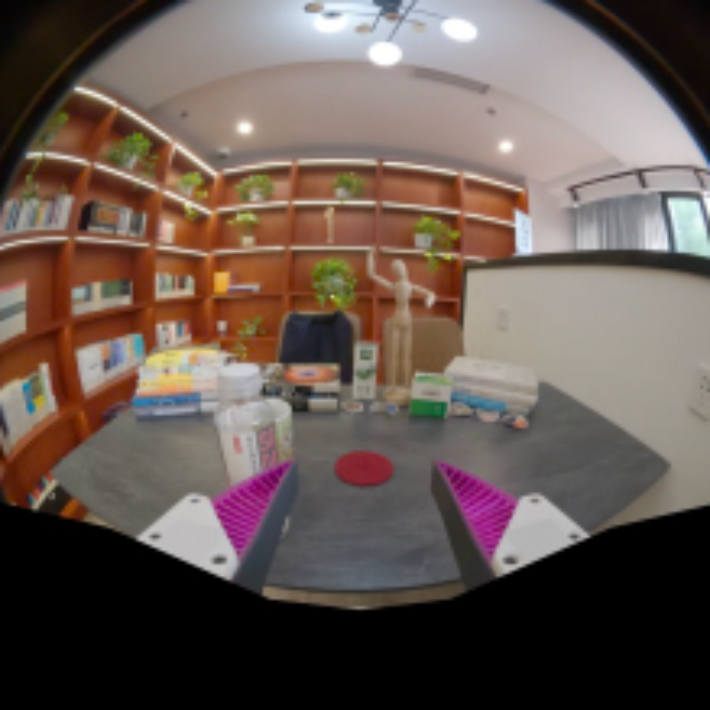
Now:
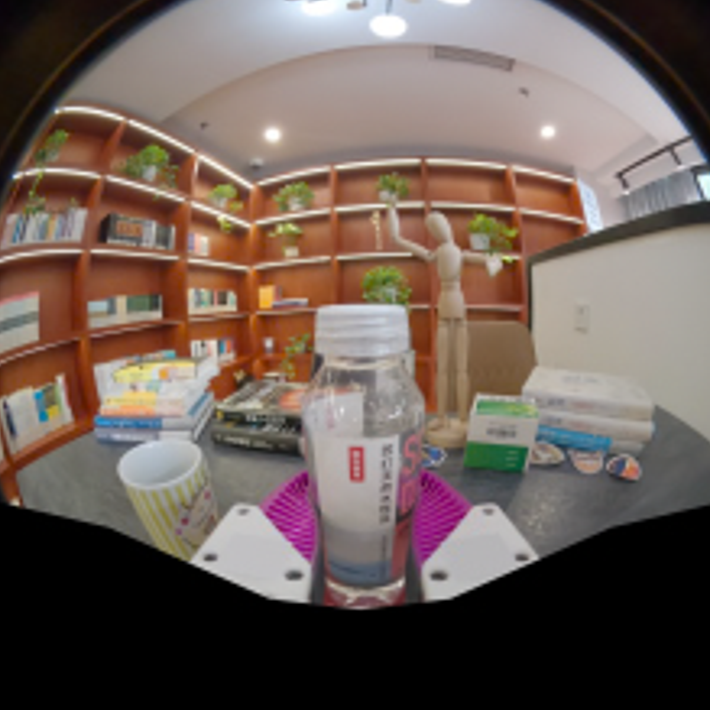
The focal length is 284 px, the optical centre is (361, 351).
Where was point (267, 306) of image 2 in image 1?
[222, 290]
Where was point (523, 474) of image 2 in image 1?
[444, 419]
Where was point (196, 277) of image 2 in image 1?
[161, 262]
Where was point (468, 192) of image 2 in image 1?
[418, 195]
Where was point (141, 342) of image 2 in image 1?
[111, 326]
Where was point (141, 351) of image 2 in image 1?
[111, 335]
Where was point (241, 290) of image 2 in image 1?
[198, 274]
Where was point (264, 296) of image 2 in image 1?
[219, 281]
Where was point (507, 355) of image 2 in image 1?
[439, 344]
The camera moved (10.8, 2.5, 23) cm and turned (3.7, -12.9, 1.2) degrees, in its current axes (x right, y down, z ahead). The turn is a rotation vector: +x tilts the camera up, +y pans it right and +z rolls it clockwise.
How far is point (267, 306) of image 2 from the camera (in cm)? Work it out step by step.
Match in image 1: (222, 290)
Lens distortion: too large to triangulate
Estimated depth ≈ 247.0 cm
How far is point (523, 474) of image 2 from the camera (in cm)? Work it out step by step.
Match in image 1: (444, 419)
Lens distortion: too large to triangulate
Estimated depth ≈ 28.0 cm
